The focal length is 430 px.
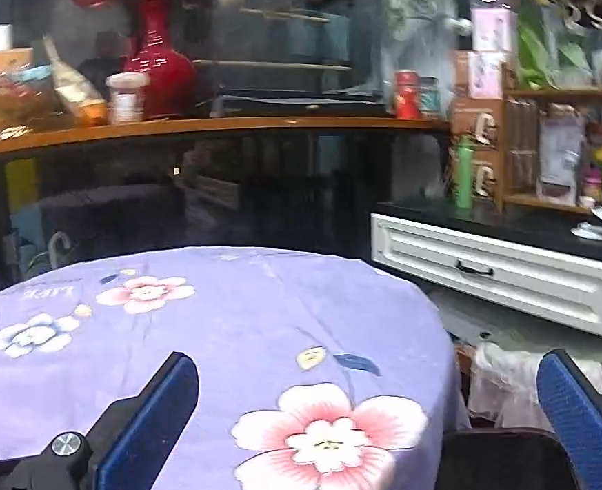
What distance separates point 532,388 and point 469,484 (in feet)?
1.172

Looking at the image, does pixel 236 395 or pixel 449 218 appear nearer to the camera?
pixel 236 395

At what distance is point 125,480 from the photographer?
0.244 feet

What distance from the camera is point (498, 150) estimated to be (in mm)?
1077

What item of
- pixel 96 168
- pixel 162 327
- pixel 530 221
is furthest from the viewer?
pixel 96 168

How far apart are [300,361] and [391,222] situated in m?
0.785

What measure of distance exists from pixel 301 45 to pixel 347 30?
9.16 inches

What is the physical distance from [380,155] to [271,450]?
5.042ft

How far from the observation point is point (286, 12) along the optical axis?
139.6 centimetres

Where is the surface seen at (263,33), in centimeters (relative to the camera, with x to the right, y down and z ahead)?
(-15.3, -72.9, 134.5)

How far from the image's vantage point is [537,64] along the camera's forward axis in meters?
0.863

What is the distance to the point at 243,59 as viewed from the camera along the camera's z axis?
1165 millimetres

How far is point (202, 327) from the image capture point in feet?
1.742

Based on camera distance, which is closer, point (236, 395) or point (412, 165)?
point (236, 395)

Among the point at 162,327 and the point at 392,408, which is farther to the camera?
the point at 162,327

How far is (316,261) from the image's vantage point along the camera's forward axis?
2.543 ft

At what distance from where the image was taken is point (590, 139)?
84.3 cm

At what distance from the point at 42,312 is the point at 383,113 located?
1.134m

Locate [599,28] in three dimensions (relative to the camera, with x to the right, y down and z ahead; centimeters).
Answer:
(76.7, -58.0, 80.4)

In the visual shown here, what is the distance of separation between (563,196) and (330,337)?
29.88 inches

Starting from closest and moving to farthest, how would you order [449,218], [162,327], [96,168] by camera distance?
1. [162,327]
2. [449,218]
3. [96,168]

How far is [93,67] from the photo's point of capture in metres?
1.788

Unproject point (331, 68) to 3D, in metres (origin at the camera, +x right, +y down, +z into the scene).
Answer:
(0.095, -0.633, 1.432)
